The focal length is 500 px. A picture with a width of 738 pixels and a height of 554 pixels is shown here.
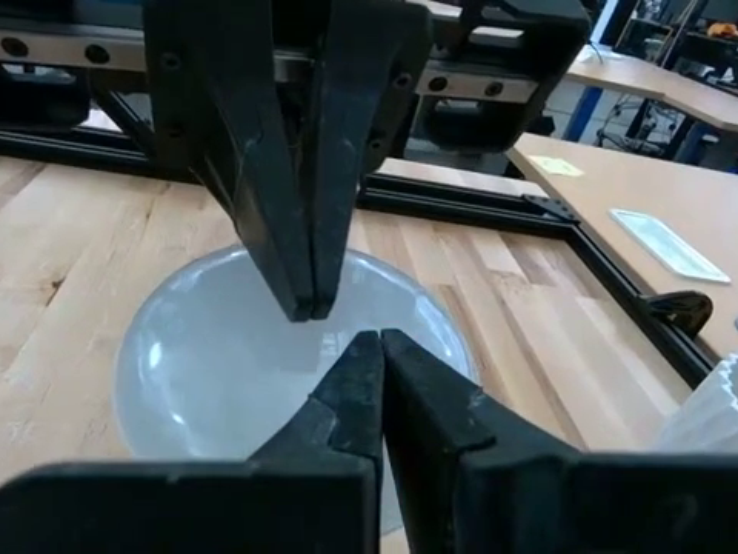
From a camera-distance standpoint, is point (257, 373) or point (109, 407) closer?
point (257, 373)

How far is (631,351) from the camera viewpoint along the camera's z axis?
47.2 cm

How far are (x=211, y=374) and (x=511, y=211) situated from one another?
1.840 feet

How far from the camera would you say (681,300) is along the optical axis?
506 millimetres

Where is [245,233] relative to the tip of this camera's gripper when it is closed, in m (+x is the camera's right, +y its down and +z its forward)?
(-0.035, -0.030, 0.023)

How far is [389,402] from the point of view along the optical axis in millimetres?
87

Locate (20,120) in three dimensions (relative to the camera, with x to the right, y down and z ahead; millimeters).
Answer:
(-111, -50, 148)

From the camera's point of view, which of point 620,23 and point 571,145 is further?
point 620,23

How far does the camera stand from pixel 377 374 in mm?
82

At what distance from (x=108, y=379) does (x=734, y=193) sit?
1.18 m

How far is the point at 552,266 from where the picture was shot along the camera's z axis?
0.57m

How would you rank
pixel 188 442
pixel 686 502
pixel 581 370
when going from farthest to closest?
1. pixel 581 370
2. pixel 188 442
3. pixel 686 502

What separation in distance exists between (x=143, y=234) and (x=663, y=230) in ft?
2.32

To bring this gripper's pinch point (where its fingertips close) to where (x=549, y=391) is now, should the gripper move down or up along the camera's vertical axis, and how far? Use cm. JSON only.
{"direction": "down", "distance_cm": 7.1}

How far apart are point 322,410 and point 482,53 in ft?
0.47

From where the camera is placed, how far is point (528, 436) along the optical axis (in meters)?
0.06

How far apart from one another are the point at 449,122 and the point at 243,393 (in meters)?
0.13

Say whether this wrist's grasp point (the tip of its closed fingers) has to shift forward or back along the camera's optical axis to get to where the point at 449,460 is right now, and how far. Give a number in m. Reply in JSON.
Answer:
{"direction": "back", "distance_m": 0.049}

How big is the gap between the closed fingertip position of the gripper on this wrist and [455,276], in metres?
0.41

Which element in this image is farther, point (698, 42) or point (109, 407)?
point (698, 42)

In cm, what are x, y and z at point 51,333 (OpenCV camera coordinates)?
(-21.5, 3.8, 31.8)

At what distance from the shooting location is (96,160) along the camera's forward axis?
1.663ft

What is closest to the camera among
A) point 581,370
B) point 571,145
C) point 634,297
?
point 581,370

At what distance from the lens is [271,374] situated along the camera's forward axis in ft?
0.43

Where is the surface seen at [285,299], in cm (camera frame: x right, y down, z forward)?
(-2.1, 0.5, 12.0)

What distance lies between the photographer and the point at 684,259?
2.259 ft

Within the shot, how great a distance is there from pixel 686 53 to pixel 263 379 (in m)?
3.81
